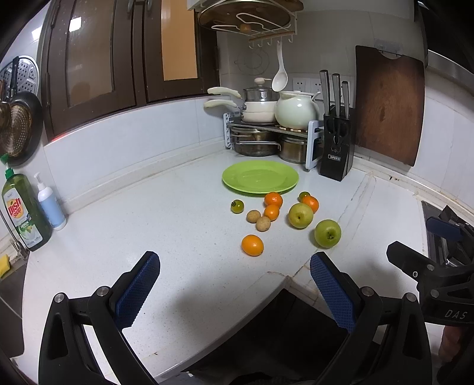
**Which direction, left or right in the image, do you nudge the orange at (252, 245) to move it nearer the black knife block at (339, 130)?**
right

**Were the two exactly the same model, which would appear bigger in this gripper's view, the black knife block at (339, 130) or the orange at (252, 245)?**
the orange

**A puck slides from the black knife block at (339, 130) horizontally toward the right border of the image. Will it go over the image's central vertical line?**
no

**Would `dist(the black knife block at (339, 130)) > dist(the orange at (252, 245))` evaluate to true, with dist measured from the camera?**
yes

